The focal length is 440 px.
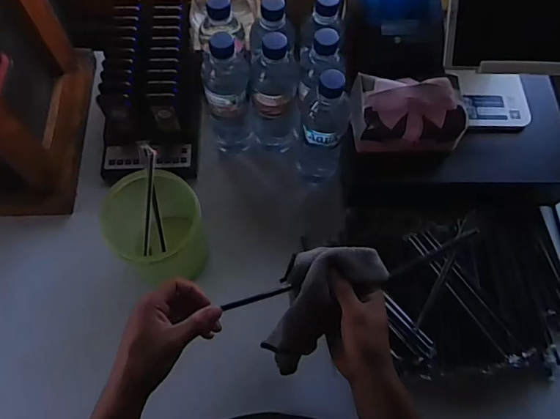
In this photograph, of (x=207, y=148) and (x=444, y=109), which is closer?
(x=444, y=109)

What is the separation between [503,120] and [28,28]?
2.286 ft

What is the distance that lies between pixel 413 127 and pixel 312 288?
26.0 cm

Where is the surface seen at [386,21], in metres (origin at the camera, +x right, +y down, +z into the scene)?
(0.149, -0.263, 0.622)

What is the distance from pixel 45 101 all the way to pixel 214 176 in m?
0.28

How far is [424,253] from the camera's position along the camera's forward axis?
0.62 metres

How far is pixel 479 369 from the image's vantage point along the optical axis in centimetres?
56.2

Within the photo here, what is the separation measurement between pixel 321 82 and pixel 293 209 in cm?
22.5

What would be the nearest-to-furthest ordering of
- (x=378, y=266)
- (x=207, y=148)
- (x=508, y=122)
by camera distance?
(x=378, y=266) < (x=508, y=122) < (x=207, y=148)

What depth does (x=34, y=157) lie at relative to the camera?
24.66 inches

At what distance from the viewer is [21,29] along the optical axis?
0.62m

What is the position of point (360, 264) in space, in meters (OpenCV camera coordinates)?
(0.091, 0.063, 0.505)

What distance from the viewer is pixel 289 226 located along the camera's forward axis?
2.240 ft

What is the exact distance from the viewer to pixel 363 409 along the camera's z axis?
1.571 feet

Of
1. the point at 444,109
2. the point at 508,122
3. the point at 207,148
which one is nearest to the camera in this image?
the point at 444,109

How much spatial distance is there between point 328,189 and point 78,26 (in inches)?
21.84

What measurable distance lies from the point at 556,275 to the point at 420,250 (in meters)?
0.22

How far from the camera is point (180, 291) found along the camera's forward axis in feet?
1.57

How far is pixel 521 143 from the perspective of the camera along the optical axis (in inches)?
26.40

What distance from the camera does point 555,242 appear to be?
680 millimetres

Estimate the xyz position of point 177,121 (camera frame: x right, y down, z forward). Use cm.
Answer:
(-15.9, -13.5, 68.5)
